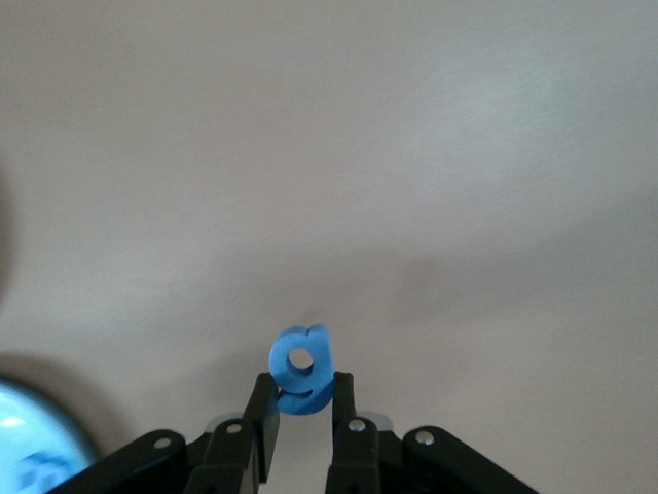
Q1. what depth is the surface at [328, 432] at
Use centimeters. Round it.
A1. 24

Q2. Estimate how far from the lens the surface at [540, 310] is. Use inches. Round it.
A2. 9

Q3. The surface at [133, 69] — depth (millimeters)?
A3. 236

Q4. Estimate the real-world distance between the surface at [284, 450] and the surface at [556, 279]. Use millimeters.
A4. 193

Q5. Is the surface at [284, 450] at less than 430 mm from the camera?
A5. yep

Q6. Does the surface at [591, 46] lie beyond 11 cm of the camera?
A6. yep

